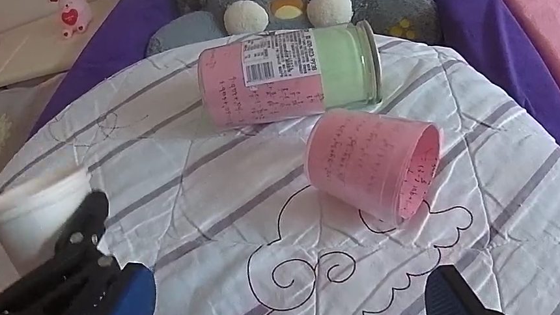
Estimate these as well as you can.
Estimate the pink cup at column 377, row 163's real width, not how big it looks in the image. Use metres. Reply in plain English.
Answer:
Roughly 0.06 m.
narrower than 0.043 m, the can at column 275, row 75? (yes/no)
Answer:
no
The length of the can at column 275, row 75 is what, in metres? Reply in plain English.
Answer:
Somewhere around 0.13 m.
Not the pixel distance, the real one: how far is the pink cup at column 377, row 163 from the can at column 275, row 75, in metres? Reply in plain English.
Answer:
Roughly 0.11 m in a straight line.
